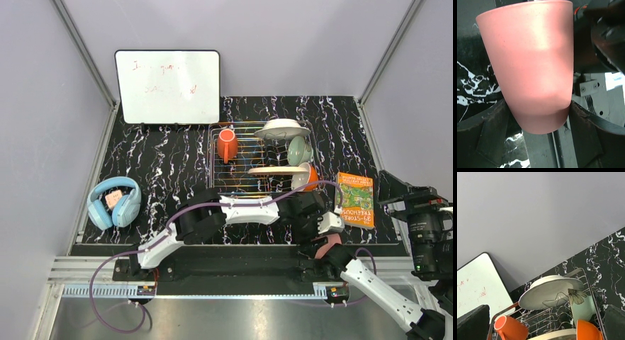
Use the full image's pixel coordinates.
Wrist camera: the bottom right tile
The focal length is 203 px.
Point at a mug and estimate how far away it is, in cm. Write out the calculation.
Pixel: (512, 329)
Edges: (499, 335), (521, 322)
Size in pixels = sqrt((521 - 499)^2 + (335 - 322)^2) = 26 px
True size: about 8.8 cm
Depth = focal length * true size / size in pixels = 203 * 8.8 / 26 = 68.7 cm
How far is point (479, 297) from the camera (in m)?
0.922
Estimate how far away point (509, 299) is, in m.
0.875
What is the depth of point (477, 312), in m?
0.125
